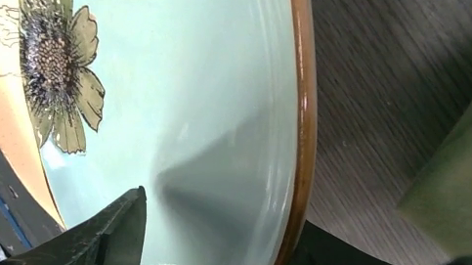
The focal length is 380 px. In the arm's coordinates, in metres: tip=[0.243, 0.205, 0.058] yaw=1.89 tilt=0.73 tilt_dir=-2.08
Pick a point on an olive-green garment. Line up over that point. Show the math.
Olive-green garment: pixel (462, 199)
Going straight down, the gripper lands at: (199, 199)
Error right in the picture ≈ 0.085 m
Error up in the picture ≈ 0.015 m
Picture right, in the arm's axes = (cos(yaw), sin(yaw)) = (cos(1.89), sin(1.89)) = (-0.314, 0.949)
Picture up, in the arm's axes = (-sin(yaw), cos(yaw)) = (-0.949, -0.314)
Move = error right · picture right + error up · picture up = 0.085 · (-0.314, 0.949) + 0.015 · (-0.949, -0.314) = (-0.041, 0.076) m
Goal = tip + move = (0.243, 0.205) + (-0.041, 0.076) = (0.202, 0.281) m
Distance to move = √((-0.041)² + 0.076²) = 0.086 m
Lined up before moving (within 0.02 m)? 0.086 ≥ 0.02, so no
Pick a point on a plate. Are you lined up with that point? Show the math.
Plate: pixel (141, 48)
Going straight down, the gripper lands at: (199, 199)
Error right in the picture ≈ -0.031 m
Error up in the picture ≈ 0.055 m
Picture right, in the arm's axes = (cos(yaw), sin(yaw)) = (cos(1.89), sin(1.89)) = (-0.314, 0.949)
Picture up, in the arm's axes = (-sin(yaw), cos(yaw)) = (-0.949, -0.314)
Move = error right · picture right + error up · picture up = -0.031 · (-0.314, 0.949) + 0.055 · (-0.949, -0.314) = (-0.042, -0.047) m
Goal = tip + move = (0.243, 0.205) + (-0.042, -0.047) = (0.201, 0.158) m
Distance to move = √((-0.042)² + (-0.047)²) = 0.063 m
Lined up (within 0.02 m)? 0.063 ≥ 0.02, so no
